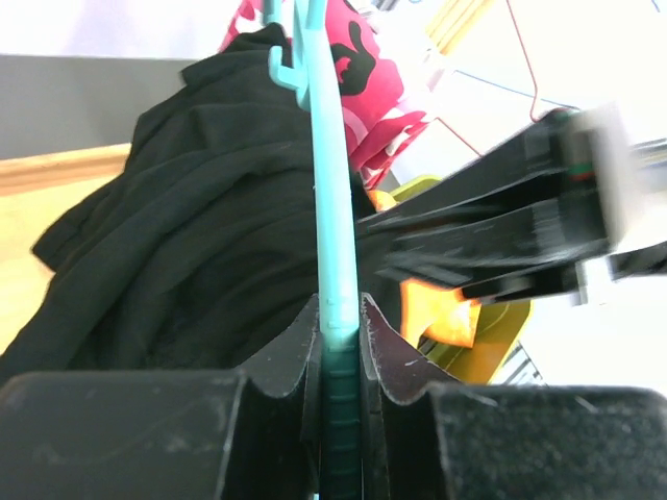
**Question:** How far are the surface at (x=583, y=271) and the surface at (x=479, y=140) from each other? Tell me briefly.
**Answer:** My estimate is 27.2 inches.

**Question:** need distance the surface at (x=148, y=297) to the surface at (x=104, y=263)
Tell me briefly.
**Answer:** About 1.1 inches apart.

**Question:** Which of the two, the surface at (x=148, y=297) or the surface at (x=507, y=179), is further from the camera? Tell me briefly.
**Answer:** My answer is the surface at (x=148, y=297).

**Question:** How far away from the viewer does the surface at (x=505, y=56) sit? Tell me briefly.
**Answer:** Roughly 28.0 inches.

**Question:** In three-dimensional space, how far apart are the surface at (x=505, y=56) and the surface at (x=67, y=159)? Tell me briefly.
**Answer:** It comes to 27.7 inches.

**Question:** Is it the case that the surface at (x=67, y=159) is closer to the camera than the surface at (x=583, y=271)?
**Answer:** No

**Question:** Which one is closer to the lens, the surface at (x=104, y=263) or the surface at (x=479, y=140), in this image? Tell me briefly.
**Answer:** It looks like the surface at (x=104, y=263) is nearer.

